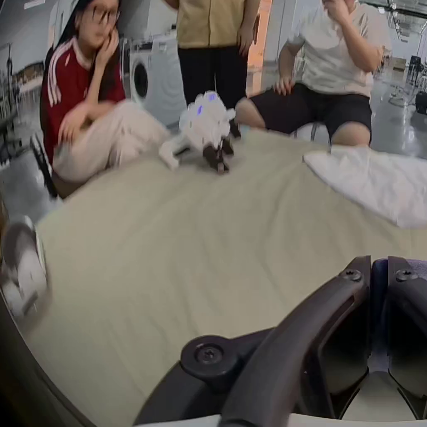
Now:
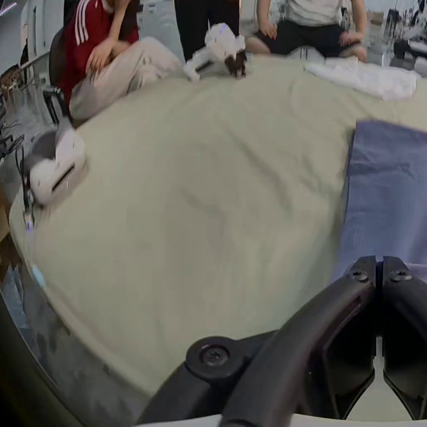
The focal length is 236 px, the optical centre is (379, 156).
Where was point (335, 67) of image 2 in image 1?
[342, 158]
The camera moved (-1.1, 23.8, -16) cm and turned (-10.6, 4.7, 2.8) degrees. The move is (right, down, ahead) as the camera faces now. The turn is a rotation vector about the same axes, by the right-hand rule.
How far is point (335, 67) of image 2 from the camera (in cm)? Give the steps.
Match in image 1: (342, 158)
Lens distortion: too large to triangulate
Depth by eye ≈ 89.5 cm
